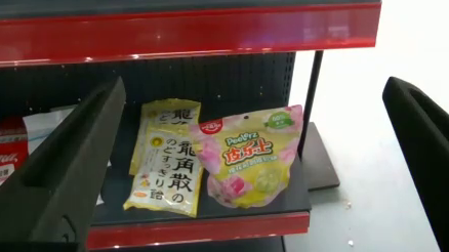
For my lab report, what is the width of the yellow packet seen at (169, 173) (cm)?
Best guess: 11.7 cm.

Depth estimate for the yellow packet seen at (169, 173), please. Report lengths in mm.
It's roughly 644 mm from the lens.

